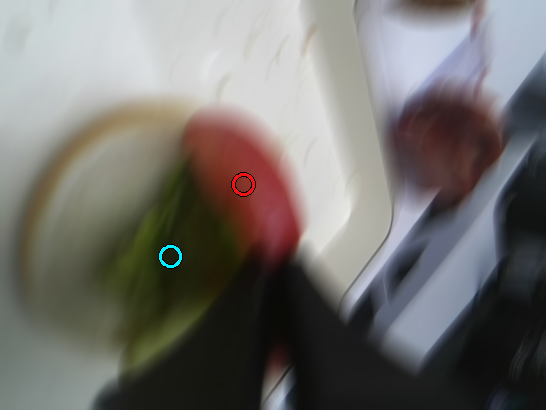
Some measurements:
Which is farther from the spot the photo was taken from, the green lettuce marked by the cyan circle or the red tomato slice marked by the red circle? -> green lettuce
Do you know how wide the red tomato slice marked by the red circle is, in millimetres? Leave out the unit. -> 23
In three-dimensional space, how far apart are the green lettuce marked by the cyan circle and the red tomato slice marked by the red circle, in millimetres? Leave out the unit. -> 39
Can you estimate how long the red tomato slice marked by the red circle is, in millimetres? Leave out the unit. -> 49
